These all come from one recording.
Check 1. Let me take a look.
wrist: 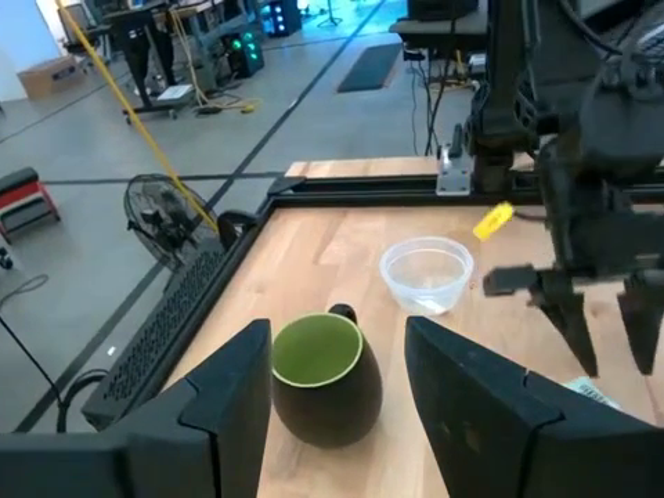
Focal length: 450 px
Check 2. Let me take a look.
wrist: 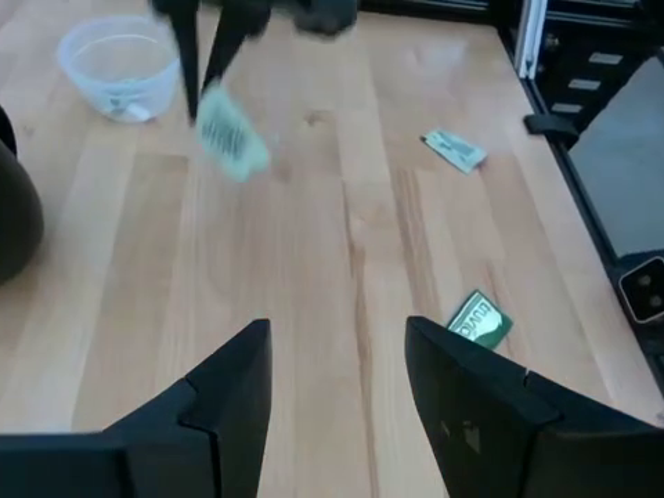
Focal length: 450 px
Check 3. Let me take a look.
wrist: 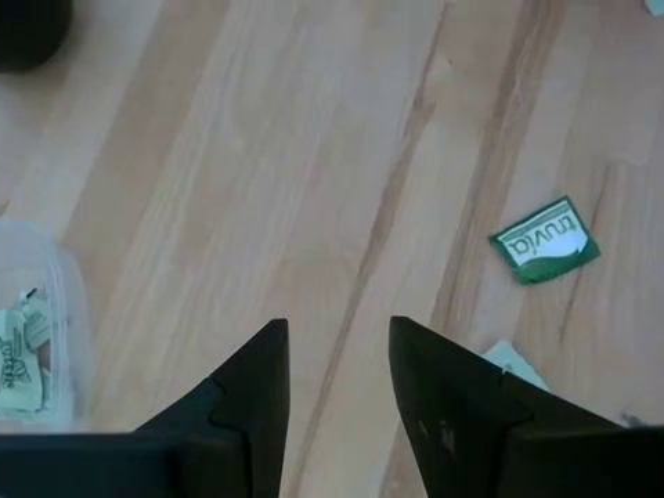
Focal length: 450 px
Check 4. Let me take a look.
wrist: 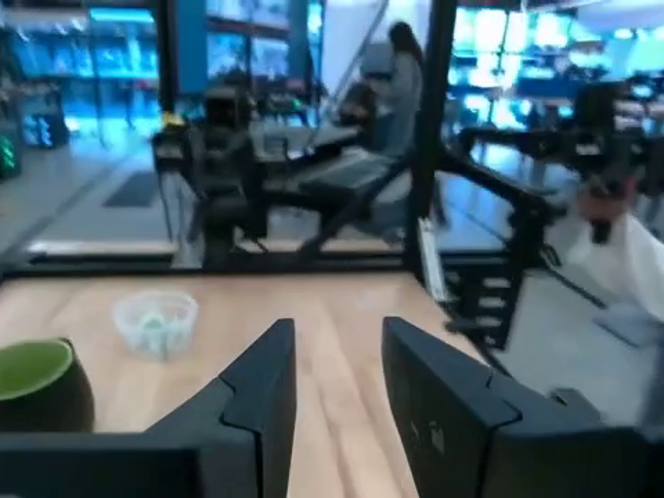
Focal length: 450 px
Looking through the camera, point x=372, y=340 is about 0.63m away.
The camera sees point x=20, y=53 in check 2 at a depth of 0.43m.
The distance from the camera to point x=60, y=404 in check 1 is 1.60m.
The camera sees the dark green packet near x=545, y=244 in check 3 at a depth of 0.27m.
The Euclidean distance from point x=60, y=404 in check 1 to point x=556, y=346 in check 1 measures 1.75m.
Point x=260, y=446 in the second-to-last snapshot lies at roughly 0.07m from the camera.
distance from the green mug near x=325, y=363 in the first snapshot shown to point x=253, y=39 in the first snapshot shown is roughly 5.51m
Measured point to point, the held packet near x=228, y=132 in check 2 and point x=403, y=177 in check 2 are 0.20m apart.
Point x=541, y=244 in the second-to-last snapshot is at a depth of 0.27m.
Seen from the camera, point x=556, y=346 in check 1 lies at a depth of 0.48m.
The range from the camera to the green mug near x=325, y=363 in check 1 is 0.42m.
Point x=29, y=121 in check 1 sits 5.18m from the camera.
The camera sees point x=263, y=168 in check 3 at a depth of 0.28m.
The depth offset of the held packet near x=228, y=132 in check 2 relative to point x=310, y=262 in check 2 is -0.08m.
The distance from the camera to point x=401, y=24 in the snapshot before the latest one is 0.30m.
